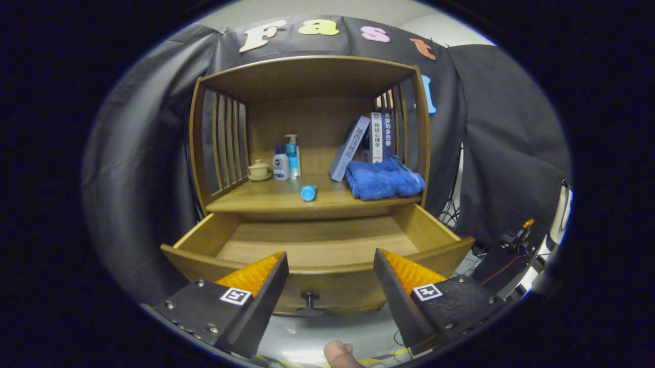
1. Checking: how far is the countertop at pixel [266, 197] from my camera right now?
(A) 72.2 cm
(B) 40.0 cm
B
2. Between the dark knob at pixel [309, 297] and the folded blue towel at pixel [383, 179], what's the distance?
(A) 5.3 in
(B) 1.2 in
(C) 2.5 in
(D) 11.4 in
D
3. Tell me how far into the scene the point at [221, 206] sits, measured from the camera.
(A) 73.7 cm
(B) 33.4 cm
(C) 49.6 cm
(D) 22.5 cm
B
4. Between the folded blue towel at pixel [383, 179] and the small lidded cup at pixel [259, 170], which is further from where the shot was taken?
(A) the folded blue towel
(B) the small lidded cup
B
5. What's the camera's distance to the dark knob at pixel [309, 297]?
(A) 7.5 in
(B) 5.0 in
A
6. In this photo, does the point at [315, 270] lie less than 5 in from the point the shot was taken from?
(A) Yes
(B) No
B
